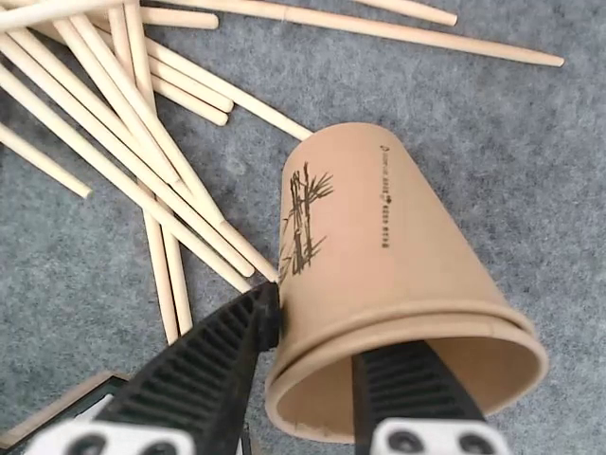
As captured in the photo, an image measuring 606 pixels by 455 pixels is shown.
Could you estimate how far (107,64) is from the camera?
16.0 centimetres

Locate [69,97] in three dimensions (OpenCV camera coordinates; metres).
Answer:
(-0.090, -0.048, 0.159)

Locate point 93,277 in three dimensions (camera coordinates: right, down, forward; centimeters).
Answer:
(-9.4, 2.1, 18.5)

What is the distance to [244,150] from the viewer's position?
185 mm

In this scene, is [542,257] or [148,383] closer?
[148,383]

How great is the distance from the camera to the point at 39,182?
0.174 metres

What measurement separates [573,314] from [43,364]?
259 mm

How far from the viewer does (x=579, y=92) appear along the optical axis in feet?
0.669

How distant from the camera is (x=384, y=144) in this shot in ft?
0.509

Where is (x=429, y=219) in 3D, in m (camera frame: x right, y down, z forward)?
(0.034, -0.003, 0.126)

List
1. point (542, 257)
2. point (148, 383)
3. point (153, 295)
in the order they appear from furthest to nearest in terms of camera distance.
point (542, 257) > point (153, 295) > point (148, 383)

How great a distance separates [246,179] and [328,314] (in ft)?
0.326

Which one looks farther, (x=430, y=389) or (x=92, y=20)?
(x=92, y=20)

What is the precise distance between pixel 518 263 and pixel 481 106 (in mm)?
80

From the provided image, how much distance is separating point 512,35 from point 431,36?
0.041m

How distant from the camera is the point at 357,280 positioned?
0.106 metres

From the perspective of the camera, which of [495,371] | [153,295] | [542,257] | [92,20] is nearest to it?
[495,371]

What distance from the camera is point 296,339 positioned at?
0.106m

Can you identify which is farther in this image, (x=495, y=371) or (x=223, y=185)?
(x=223, y=185)

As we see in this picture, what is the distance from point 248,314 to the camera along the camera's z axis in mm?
114

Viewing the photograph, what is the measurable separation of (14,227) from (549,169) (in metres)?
0.242

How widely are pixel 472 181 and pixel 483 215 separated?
18 millimetres

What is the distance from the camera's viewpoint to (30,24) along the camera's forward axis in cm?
15.4
